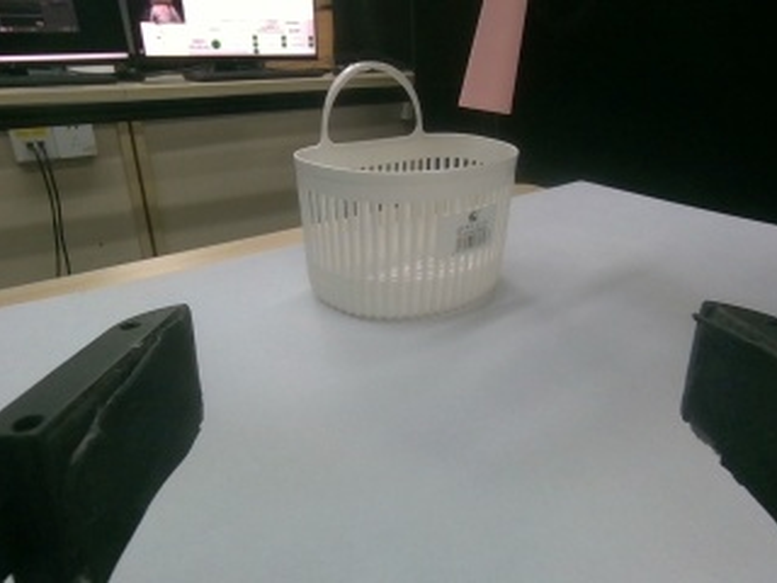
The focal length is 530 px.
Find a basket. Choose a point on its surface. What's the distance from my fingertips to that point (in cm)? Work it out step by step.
Where the fingertips would meet: pixel (434, 326), depth ≈ 11.4 cm
Basket: pixel (404, 197), depth ≈ 30.8 cm
Ahead = object depth - fingertip depth = 30.8 - 11.4 = 19.4 cm
Right of the fingertips ≈ -0.1 cm
Down from the fingertips ≈ -6.2 cm
Straight-line distance = √(ahead² + right² + down²) = √(19.4² + (-0.1)² + (-6.2)²) = 20.4 cm
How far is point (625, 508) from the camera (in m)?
0.210
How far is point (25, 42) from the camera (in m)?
1.427
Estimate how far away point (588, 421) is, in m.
0.259
